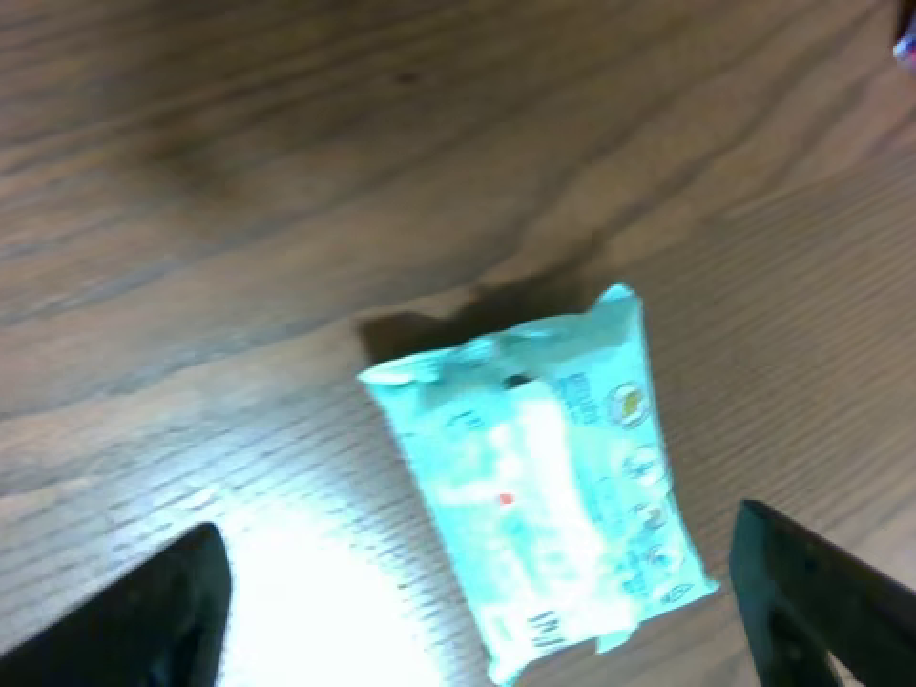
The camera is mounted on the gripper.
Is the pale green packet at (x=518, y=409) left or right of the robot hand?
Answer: right
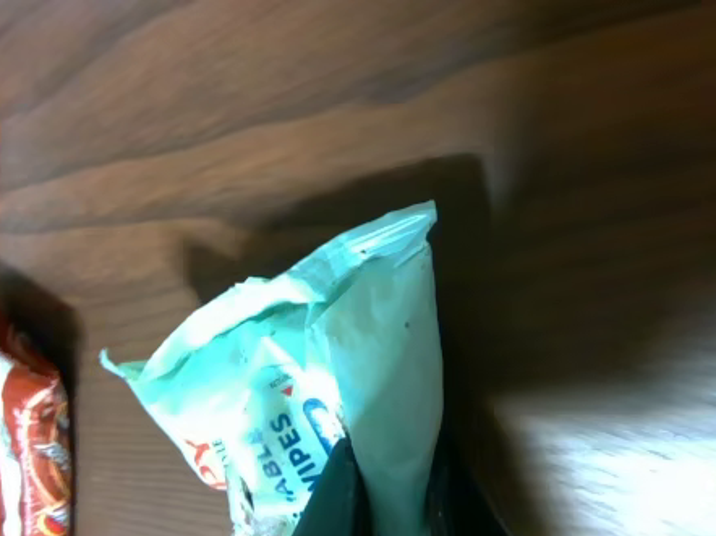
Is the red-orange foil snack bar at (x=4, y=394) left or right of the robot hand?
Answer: left
